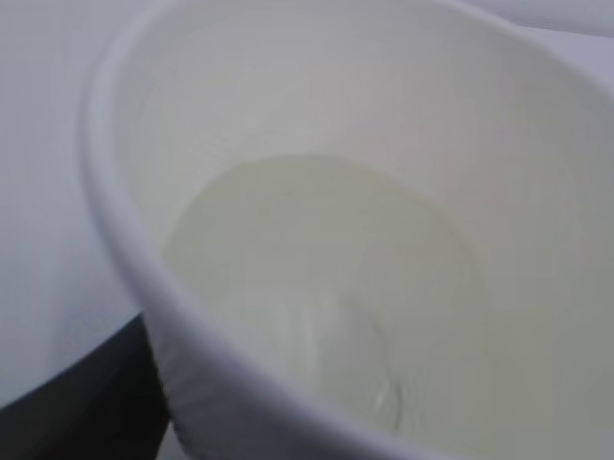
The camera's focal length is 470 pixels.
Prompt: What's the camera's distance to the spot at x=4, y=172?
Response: 7.2 inches

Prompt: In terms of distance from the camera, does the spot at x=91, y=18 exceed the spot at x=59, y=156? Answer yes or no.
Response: yes

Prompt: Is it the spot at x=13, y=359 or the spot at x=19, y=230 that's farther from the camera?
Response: the spot at x=19, y=230

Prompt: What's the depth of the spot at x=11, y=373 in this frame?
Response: 5.4 inches

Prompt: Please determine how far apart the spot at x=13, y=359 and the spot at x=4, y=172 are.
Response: 3.1 inches

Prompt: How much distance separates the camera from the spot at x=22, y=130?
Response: 7.8 inches

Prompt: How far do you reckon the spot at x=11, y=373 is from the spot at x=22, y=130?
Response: 4.2 inches

